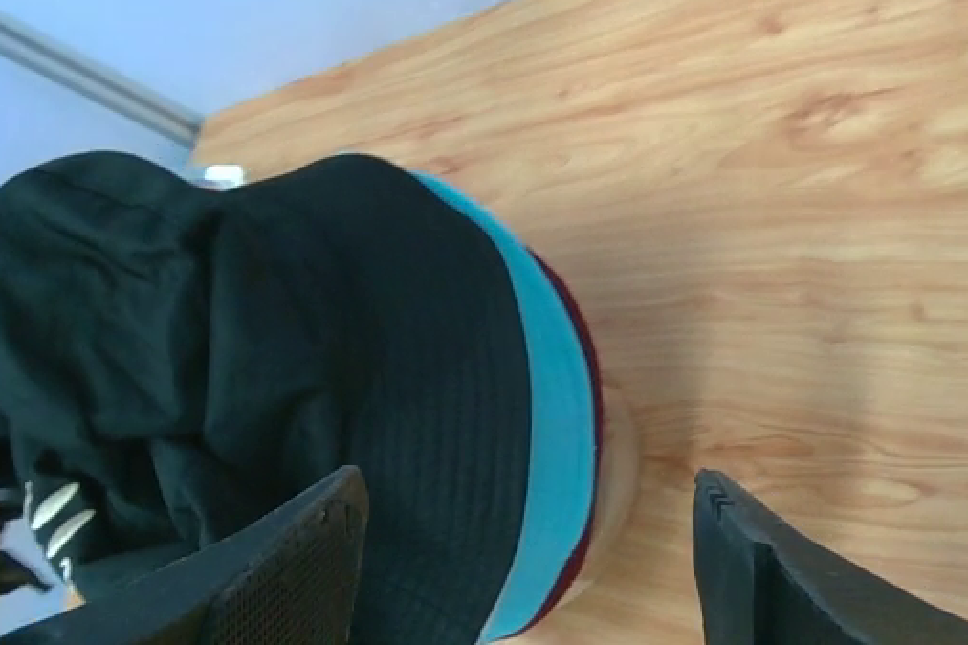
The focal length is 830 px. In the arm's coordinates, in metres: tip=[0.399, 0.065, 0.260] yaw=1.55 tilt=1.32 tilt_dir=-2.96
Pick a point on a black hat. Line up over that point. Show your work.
Black hat: pixel (224, 341)
Spot straight below the gripper: (918, 614)
Offset right in the picture ≈ -0.128 m
Offset up in the picture ≈ 0.067 m
Picture right, in the arm's axes = (cos(yaw), sin(yaw)) = (cos(1.55), sin(1.55)) = (0.021, 1.000)
Picture up, in the arm's axes = (-sin(yaw), cos(yaw)) = (-1.000, 0.021)
Move = offset right · picture right + offset up · picture up = -0.128 · (0.021, 1.000) + 0.067 · (-1.000, 0.021) = (-0.070, -0.127) m
New position = tip + move = (0.399, 0.065) + (-0.070, -0.127) = (0.329, -0.062) m
Distance to move = √((-0.070)² + (-0.127)²) = 0.145 m
Already lined up (within 0.02 m)? 0.145 ≥ 0.02, so no
